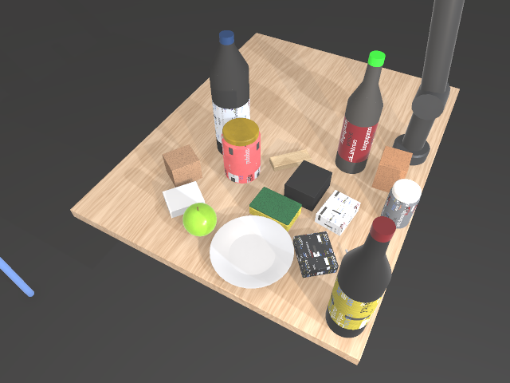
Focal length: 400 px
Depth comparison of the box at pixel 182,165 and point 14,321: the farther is point 14,321.
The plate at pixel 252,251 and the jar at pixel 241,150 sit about 220 mm from each other.
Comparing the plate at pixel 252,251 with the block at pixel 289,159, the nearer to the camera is the plate.
